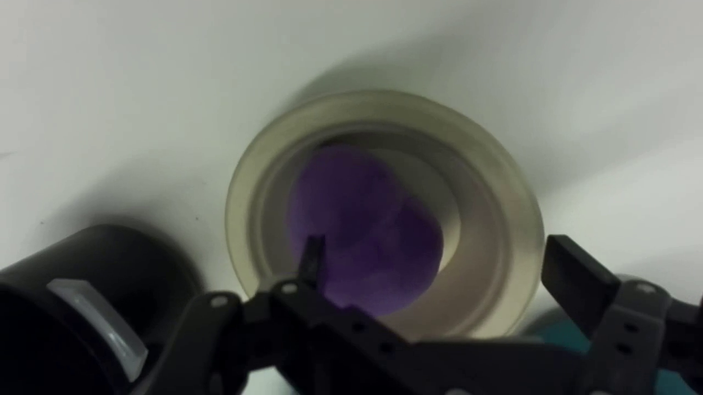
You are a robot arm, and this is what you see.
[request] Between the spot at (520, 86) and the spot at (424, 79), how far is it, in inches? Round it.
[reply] 2
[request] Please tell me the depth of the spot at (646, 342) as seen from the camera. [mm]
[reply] 87
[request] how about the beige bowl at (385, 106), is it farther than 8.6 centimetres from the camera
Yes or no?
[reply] Yes
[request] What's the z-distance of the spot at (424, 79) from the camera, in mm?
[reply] 200
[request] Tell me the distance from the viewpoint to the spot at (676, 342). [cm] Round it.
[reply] 11
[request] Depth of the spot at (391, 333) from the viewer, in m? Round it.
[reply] 0.09
